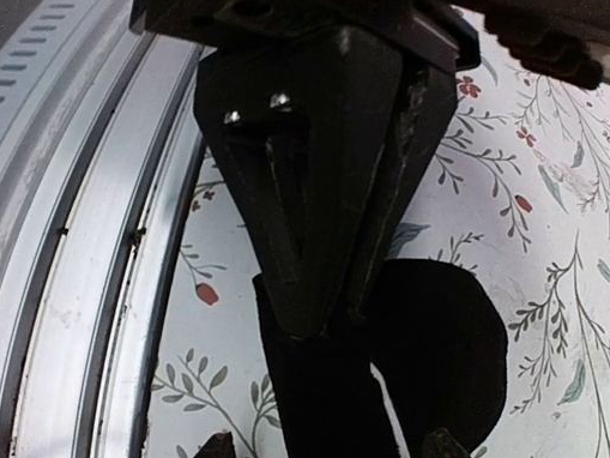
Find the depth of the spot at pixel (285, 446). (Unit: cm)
approx. 11.3 centimetres
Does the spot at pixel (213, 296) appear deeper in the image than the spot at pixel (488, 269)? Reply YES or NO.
NO
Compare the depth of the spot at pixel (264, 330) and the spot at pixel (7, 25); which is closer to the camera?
the spot at pixel (264, 330)
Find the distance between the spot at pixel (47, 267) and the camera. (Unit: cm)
approx. 12.4 centimetres
